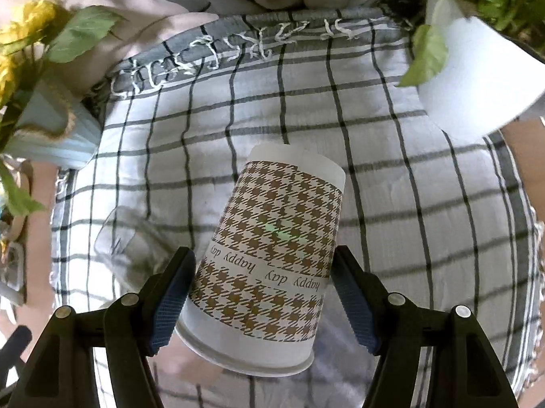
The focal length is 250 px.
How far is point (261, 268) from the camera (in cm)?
8.5
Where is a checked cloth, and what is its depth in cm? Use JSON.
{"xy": [399, 191], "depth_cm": 21.3}
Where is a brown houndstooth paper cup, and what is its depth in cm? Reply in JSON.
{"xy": [270, 254], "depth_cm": 8.7}
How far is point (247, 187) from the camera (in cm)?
10.4
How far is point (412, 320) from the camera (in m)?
0.06
